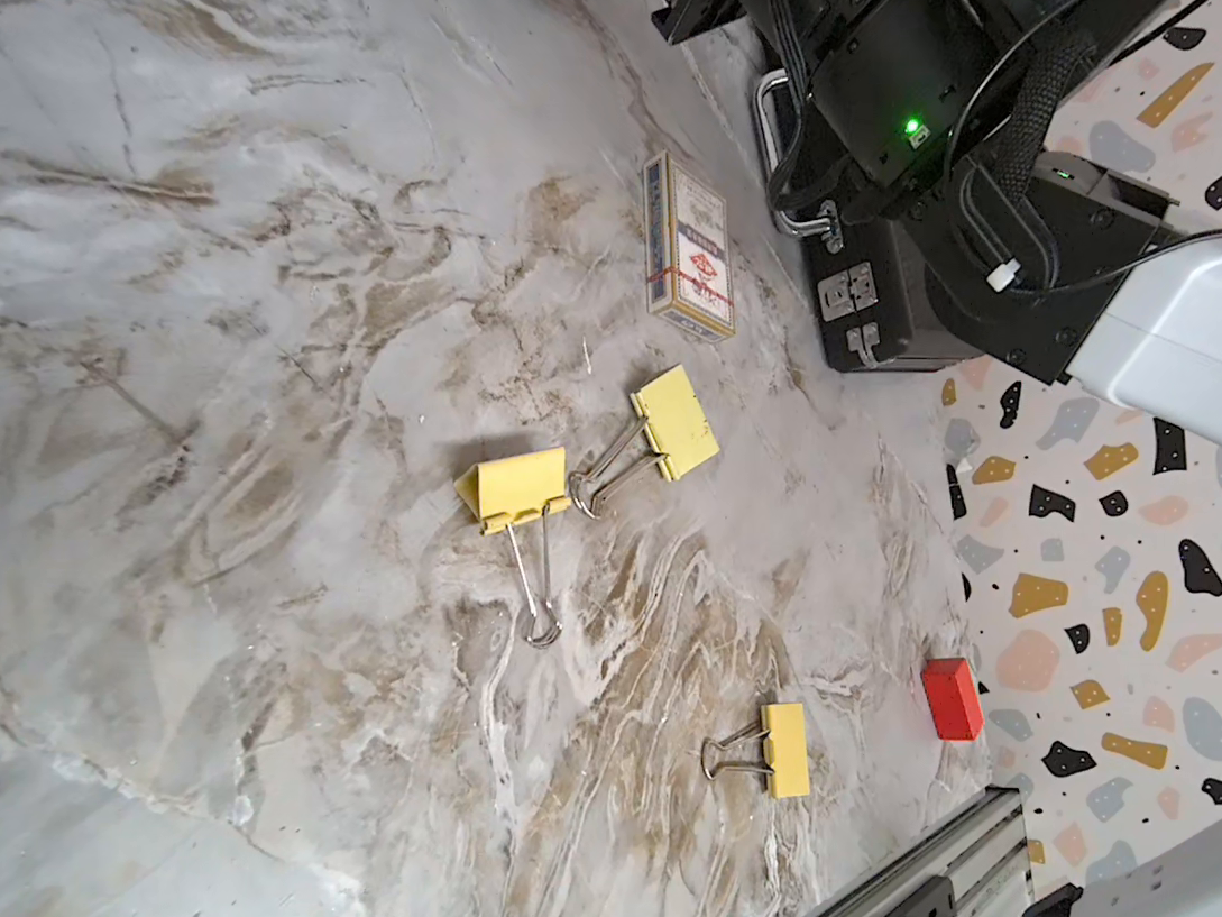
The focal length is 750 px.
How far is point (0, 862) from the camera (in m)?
0.198
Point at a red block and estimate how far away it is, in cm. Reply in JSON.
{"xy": [947, 680], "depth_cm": 62.2}
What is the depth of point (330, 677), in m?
0.267
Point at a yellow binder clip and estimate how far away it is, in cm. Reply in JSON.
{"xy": [670, 414], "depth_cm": 40.2}
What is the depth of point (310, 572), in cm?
26.7
